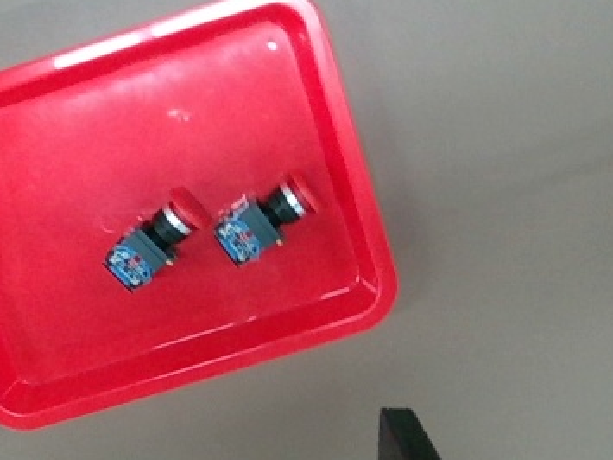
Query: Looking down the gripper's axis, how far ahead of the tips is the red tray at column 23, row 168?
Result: 35.0 cm.
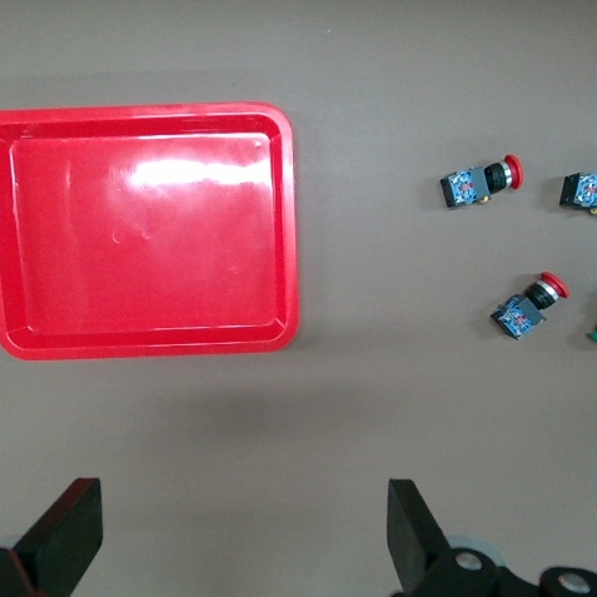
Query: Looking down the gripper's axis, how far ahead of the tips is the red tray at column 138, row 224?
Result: 38.5 cm.
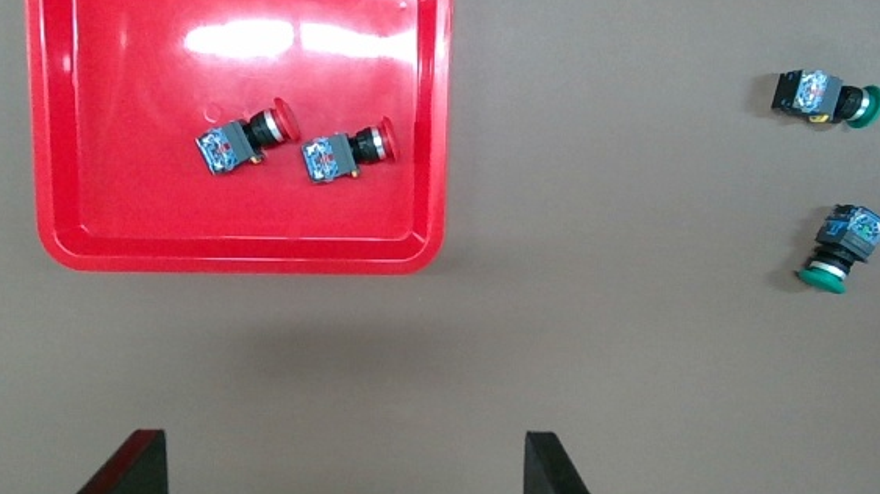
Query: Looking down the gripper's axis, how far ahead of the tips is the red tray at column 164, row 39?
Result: 35.3 cm.
